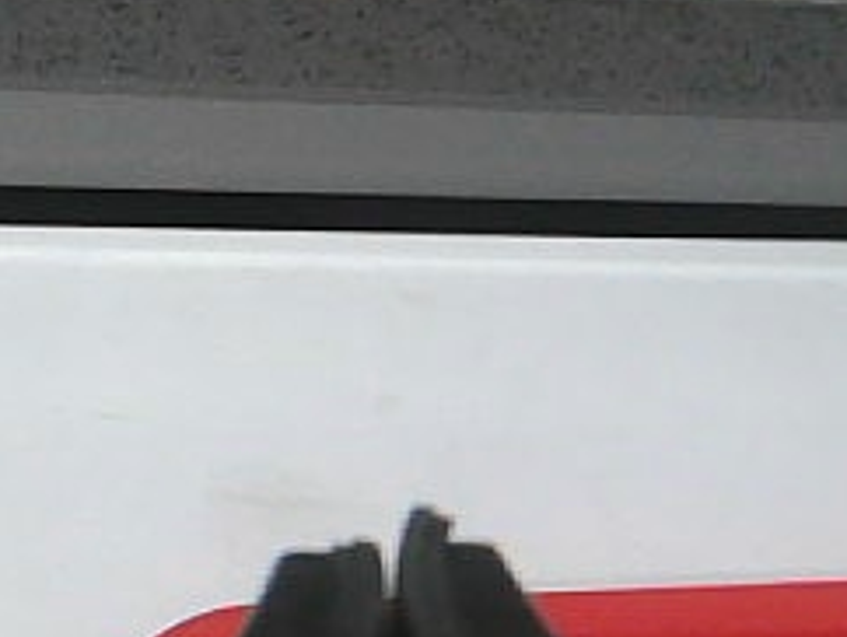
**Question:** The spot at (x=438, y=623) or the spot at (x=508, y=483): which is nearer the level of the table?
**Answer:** spot at (x=508, y=483)

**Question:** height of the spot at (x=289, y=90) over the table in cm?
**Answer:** 5.5

